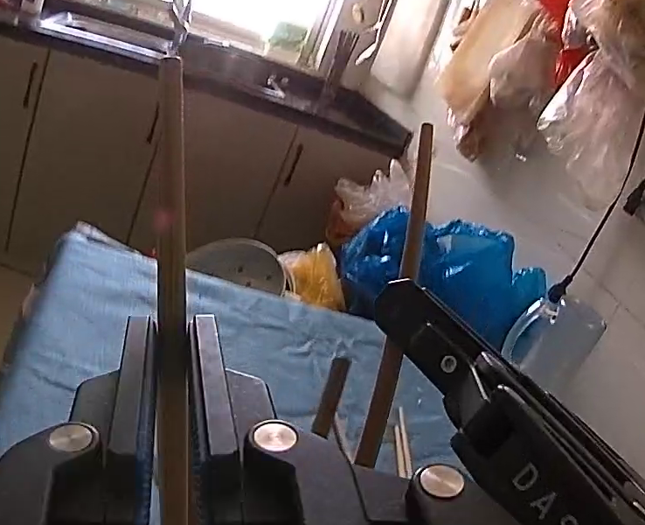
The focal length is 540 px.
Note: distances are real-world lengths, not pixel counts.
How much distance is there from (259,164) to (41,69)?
0.676 metres

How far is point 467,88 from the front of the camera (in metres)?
1.191

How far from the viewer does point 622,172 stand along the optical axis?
817mm

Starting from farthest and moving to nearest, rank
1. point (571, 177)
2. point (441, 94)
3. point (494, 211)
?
point (441, 94)
point (494, 211)
point (571, 177)

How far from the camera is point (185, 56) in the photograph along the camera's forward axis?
150.1 cm

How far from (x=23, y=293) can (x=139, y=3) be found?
115.1 centimetres

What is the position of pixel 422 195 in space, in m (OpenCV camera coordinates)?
(0.036, -0.023, 0.190)

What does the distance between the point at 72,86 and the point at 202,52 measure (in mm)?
415

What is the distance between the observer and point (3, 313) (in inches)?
52.50

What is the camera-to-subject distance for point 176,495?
114mm

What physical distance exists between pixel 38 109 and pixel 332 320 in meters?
1.116

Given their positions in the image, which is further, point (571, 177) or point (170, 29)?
point (170, 29)

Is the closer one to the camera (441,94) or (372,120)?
(441,94)

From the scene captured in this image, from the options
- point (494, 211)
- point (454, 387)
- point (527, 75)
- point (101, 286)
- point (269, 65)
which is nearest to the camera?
point (454, 387)

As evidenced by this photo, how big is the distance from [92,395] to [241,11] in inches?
80.21

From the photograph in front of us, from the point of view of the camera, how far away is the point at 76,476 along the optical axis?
0.223ft

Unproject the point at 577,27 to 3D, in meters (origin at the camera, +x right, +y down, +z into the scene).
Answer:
(0.481, -0.382, 0.819)

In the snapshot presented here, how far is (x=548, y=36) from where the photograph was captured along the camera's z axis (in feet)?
3.041

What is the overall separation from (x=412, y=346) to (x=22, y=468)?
118mm

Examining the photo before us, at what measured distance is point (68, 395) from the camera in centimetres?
37.2

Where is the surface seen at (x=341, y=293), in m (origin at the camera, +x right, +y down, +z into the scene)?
(0.037, 0.060, 1.040)

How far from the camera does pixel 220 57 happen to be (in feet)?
4.937

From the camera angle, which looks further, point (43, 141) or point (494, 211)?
point (43, 141)
